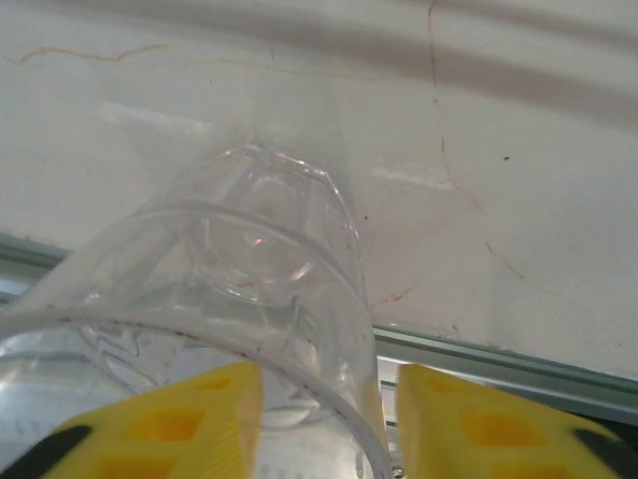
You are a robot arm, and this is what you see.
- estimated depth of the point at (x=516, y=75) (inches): 5
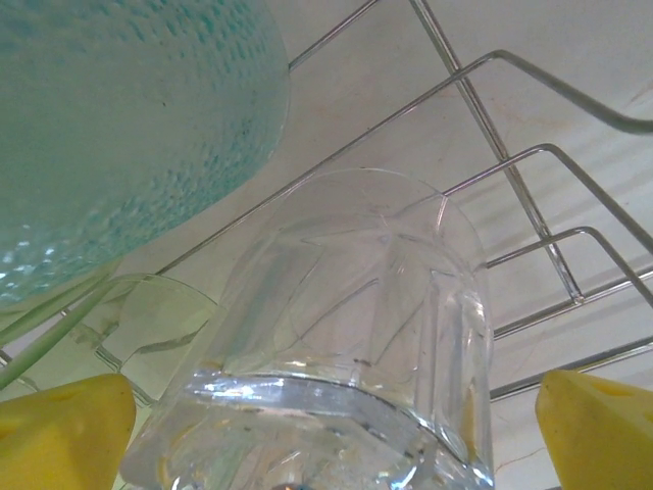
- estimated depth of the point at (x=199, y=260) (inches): 7
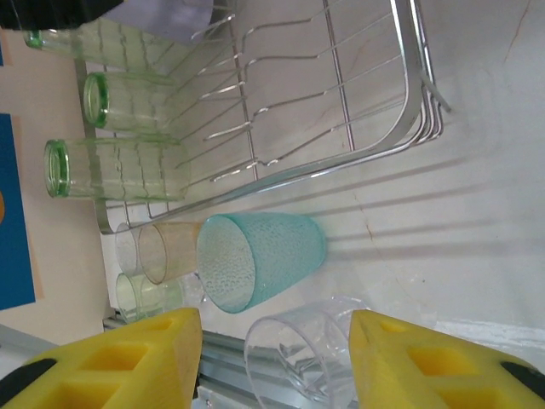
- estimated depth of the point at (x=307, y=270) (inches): 11
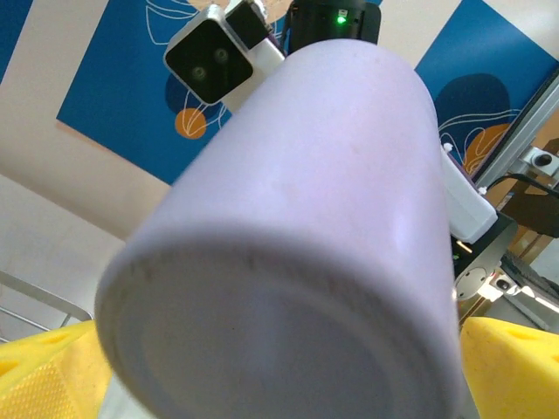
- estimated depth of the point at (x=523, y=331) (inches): 3
